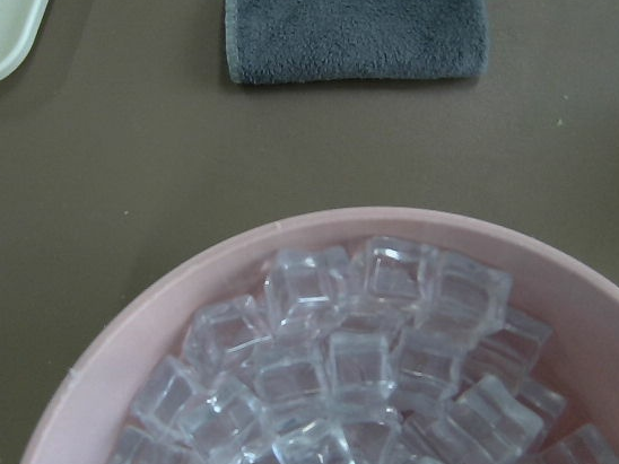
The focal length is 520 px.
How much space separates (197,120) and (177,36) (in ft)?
0.151

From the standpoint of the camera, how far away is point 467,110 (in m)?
0.252

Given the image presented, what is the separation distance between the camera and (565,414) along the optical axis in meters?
0.174

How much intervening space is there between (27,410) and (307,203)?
0.159 meters

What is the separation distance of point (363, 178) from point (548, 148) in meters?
0.089

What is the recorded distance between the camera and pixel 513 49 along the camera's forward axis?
256 millimetres

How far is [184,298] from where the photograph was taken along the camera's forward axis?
0.511ft

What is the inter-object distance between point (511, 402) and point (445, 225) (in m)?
0.068

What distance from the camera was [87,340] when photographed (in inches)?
9.47

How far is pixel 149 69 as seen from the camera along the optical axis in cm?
26.2

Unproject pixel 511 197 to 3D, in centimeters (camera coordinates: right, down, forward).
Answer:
(9.4, -1.6, 24.4)

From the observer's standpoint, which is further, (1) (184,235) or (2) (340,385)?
(1) (184,235)

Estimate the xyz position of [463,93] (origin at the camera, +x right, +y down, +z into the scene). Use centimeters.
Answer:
(7.5, -6.7, 25.3)

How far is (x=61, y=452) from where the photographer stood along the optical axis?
148mm

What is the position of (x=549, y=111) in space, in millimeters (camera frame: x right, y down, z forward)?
(115, -58, 250)

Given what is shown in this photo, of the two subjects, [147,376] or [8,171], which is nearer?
[147,376]

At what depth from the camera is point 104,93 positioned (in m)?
0.260

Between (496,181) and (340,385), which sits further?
(496,181)

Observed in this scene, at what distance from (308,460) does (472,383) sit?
0.197 ft

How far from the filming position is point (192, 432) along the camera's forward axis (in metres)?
0.169

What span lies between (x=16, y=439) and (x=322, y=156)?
0.191m
